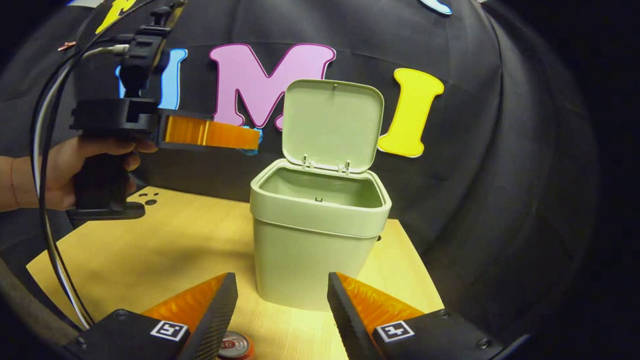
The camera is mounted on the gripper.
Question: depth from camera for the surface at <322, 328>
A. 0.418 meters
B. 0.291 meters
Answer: B

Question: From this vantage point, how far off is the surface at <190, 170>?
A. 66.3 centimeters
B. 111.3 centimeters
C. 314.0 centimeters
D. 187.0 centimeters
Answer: A

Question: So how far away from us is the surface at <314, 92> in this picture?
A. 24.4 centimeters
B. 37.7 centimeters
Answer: B

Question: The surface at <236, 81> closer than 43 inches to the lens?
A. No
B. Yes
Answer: B

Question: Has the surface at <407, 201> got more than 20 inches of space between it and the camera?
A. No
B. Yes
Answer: B

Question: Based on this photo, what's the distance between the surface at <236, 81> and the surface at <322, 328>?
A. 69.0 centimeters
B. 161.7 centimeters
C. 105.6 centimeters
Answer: A

